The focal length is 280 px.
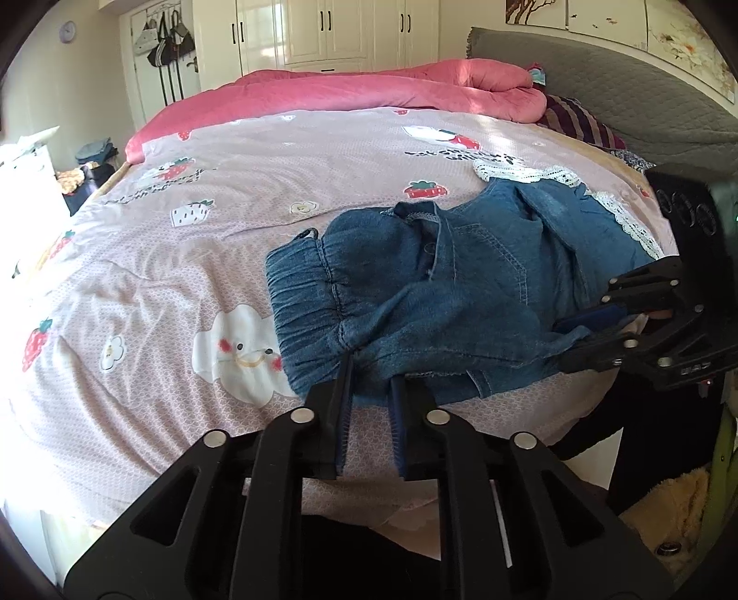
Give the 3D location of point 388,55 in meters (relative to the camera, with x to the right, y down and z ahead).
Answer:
(0.198, -2.365, 2.063)

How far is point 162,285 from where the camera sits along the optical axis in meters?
0.208

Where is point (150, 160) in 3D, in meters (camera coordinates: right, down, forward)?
(-0.614, -0.376, 0.556)

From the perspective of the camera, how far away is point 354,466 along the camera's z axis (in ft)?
0.471

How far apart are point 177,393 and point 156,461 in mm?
51

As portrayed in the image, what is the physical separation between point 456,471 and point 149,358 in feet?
0.686

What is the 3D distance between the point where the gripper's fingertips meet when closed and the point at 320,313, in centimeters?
3.6

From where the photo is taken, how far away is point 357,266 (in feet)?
0.525

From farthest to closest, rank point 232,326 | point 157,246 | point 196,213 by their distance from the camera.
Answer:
point 196,213, point 157,246, point 232,326

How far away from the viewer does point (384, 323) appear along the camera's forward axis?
0.130 m

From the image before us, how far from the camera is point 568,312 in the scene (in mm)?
179

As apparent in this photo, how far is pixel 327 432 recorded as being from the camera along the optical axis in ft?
0.244

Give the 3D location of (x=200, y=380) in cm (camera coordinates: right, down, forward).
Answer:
(-10.9, 5.5, 15.5)

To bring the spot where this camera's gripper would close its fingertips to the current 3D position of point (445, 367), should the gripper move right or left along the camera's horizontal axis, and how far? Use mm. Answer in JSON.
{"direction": "right", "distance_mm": 35}

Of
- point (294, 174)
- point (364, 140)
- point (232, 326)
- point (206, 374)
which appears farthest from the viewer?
point (364, 140)

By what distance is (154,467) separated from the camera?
116 mm

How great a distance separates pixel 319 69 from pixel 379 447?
2926 millimetres

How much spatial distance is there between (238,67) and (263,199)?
2600 mm

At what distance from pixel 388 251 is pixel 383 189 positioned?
20.1 centimetres

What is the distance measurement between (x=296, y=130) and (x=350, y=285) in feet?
1.752

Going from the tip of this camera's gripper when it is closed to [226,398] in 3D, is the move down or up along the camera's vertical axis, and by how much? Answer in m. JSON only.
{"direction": "down", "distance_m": 0.029}

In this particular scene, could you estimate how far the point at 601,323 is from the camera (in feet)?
0.486

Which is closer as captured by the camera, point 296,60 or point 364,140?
point 364,140

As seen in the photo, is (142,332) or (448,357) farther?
(142,332)

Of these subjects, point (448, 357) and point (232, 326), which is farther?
point (232, 326)

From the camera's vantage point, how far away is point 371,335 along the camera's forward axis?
4.96 inches

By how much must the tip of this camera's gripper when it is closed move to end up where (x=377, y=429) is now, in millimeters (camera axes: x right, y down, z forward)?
(6, 44, 24)
